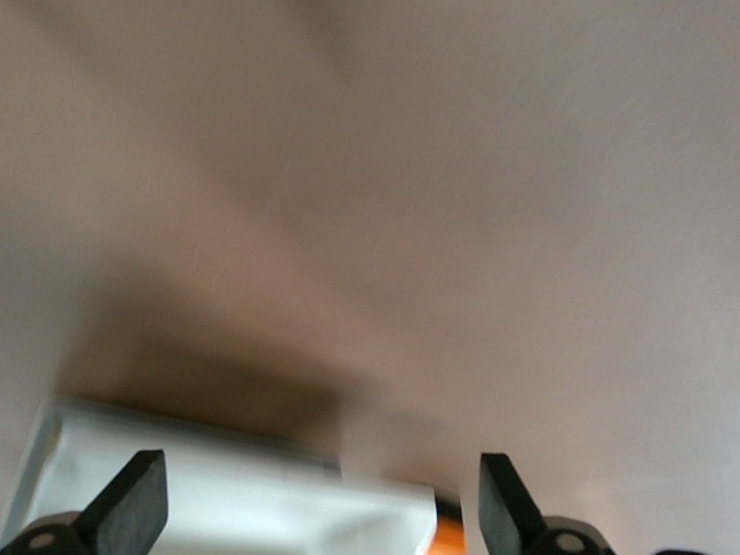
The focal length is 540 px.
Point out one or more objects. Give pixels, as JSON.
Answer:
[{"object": "drawer", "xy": [228, 522]}]

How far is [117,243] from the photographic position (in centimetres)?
28.6

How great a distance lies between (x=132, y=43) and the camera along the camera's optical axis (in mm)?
200

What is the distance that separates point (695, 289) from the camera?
1.048 feet

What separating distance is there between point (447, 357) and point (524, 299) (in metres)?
0.079

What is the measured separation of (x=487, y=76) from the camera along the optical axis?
8.35 inches

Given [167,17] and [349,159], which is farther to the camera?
[349,159]

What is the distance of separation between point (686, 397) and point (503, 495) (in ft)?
1.235

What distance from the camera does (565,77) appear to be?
213mm

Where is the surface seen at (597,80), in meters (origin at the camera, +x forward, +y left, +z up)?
(0.214, -0.090, 0.078)

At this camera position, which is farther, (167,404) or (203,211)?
(167,404)

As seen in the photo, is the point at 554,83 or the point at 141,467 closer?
the point at 141,467

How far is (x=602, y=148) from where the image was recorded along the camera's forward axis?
23.9cm

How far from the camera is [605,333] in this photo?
0.356 metres

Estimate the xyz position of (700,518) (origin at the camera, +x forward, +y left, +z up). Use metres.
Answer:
(0.693, -0.426, -0.311)

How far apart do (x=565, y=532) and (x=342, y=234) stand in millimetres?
196

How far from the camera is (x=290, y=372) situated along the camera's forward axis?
397 mm

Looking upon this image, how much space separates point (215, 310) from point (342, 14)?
204 mm
